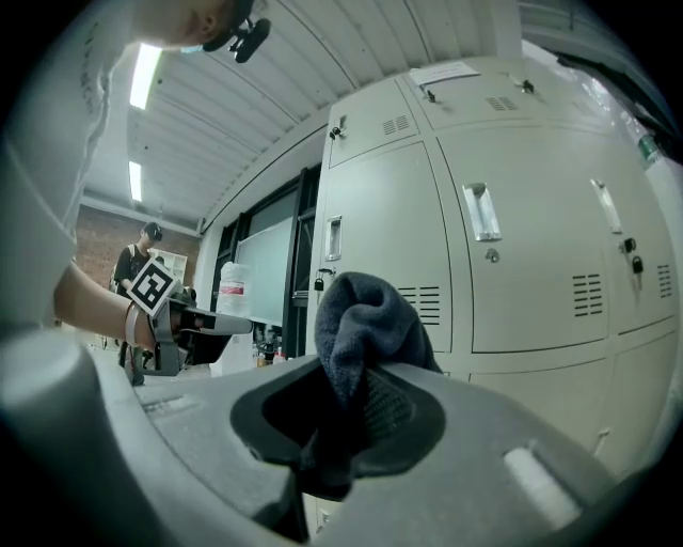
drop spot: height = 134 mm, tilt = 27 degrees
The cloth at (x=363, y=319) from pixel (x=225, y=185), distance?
3311 mm
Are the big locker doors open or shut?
Shut
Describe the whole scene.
A gripper in the foreground holds a dark, fuzzy cloth in front of a bank of pale metal lockers. On the left, a person in a light top has a device with a black and white square marker at their hand, and another person in dark clothes stands farther back. The room has a ribbed white ceiling with bright strip lights.
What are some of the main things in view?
Lockers, a dark cloth, a gripper, a water jug, people, ceiling lights
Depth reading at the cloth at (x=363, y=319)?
90 mm
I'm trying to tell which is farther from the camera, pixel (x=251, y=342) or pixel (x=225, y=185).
pixel (x=225, y=185)
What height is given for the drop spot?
134 mm
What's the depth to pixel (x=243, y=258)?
2340 mm
